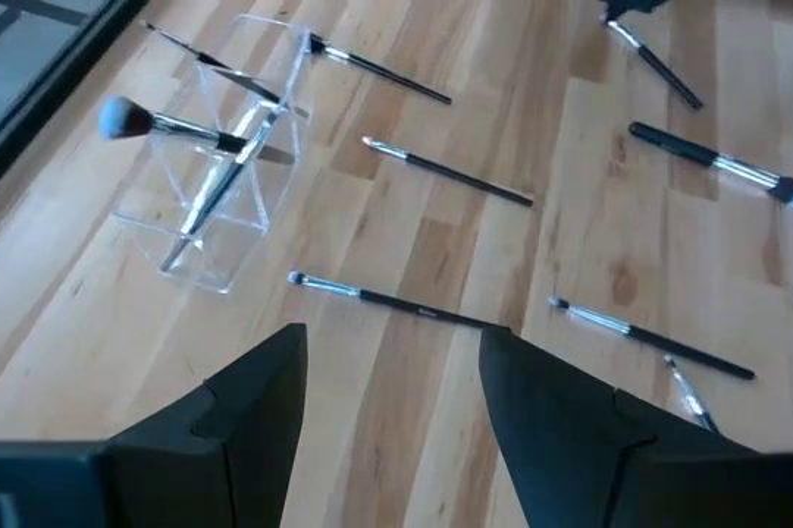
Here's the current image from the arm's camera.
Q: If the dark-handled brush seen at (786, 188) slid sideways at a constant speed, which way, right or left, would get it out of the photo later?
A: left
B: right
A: A
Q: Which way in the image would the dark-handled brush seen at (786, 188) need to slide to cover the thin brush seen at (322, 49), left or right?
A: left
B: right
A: A
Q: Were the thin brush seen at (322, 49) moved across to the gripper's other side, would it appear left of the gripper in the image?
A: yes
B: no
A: B
